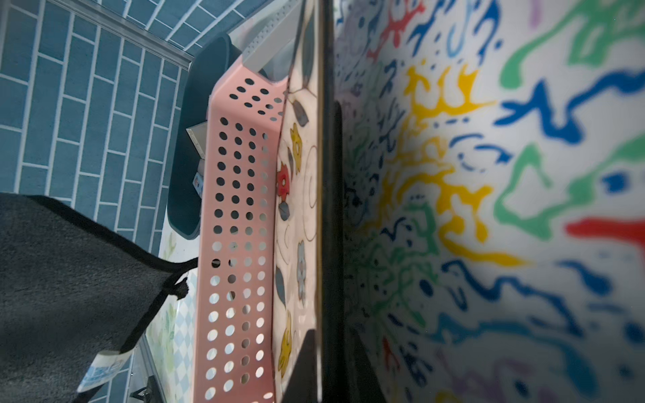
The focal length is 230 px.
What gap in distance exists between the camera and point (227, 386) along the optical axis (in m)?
0.17

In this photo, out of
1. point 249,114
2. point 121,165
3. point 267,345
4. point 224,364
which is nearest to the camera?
point 224,364

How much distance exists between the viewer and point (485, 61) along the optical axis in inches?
2.39

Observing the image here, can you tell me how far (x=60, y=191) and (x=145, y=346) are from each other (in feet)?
1.36

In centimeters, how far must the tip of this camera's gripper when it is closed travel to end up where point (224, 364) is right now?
12.7

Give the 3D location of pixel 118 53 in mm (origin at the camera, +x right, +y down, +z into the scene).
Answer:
(-498, -347, 541)

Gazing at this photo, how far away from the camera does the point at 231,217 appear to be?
0.20 m

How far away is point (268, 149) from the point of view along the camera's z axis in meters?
0.23

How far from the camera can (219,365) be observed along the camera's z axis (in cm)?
17.3

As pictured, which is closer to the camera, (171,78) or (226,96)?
(226,96)

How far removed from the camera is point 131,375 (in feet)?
2.18

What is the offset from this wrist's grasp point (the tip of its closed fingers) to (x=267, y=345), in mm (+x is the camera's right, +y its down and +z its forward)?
(-51, 59, 99)

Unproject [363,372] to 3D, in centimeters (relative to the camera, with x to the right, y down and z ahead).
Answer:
(1.1, 4.4, 6.5)

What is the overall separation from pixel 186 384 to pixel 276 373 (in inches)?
14.40

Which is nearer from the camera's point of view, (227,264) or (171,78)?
(227,264)

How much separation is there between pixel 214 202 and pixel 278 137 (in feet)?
0.28

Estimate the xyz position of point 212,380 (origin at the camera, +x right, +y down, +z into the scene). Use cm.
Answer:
(-8.5, 11.9, 16.8)

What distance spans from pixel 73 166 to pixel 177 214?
40.9 cm

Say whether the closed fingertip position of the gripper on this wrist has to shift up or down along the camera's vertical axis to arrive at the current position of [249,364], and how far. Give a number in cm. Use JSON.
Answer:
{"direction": "down", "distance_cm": 6.8}

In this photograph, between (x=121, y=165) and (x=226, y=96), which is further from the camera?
(x=121, y=165)

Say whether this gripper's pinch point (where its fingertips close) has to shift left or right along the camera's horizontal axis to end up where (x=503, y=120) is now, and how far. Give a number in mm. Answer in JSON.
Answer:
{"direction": "right", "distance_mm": 45}

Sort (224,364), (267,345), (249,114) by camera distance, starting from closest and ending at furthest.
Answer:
(224,364)
(267,345)
(249,114)

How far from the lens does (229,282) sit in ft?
0.63

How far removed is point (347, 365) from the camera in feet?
0.23

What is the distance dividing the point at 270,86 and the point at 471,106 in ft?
0.56

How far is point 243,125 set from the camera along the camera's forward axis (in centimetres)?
21.7

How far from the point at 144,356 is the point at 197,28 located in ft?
2.52
